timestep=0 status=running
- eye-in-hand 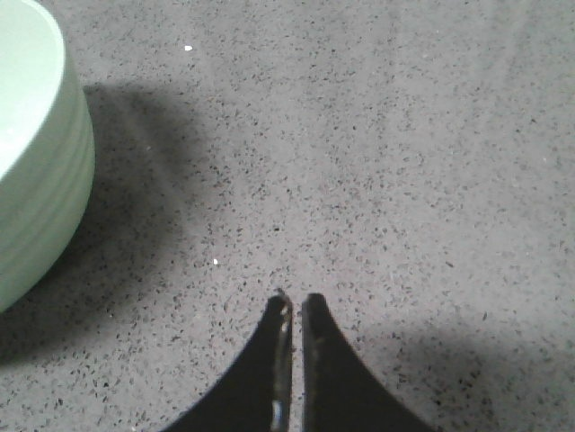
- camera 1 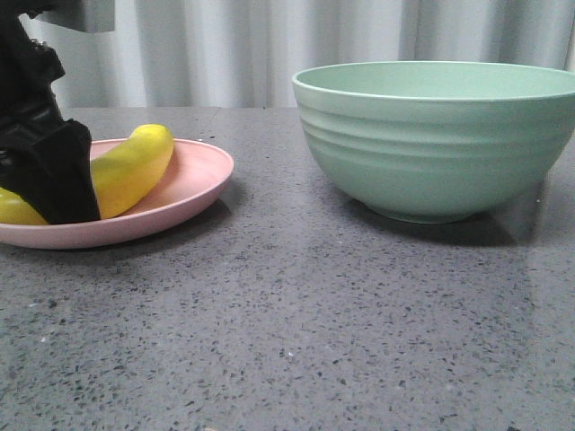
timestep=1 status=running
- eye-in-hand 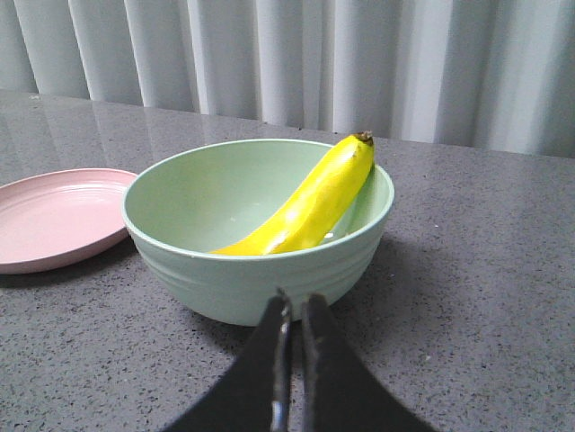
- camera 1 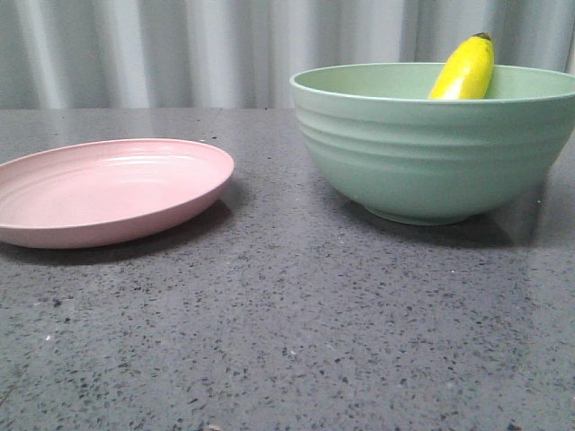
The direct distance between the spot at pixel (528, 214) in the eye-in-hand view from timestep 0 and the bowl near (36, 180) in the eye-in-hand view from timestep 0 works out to 225 mm.
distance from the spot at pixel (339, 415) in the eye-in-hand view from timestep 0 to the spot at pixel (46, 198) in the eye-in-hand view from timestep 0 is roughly 158 mm
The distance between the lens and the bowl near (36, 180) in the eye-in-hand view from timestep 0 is 167 mm.
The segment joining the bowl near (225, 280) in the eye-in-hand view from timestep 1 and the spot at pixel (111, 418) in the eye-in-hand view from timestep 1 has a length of 106 mm.
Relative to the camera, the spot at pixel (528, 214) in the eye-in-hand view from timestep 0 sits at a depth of 225 mm.
